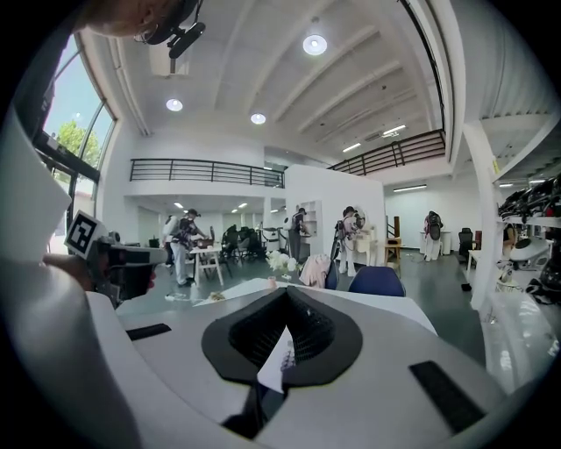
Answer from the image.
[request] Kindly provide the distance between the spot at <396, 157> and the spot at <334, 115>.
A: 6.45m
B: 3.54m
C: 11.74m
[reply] B
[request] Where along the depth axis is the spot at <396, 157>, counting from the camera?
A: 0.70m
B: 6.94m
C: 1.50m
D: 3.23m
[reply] D
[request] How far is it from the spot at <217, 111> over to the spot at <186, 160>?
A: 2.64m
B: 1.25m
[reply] A
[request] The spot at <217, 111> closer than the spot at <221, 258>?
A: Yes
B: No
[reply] B
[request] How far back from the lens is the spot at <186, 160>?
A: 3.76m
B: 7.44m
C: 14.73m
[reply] A
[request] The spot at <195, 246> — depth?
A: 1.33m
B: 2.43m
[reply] B
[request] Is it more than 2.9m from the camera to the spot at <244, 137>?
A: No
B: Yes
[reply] B
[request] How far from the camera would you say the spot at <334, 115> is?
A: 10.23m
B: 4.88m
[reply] B
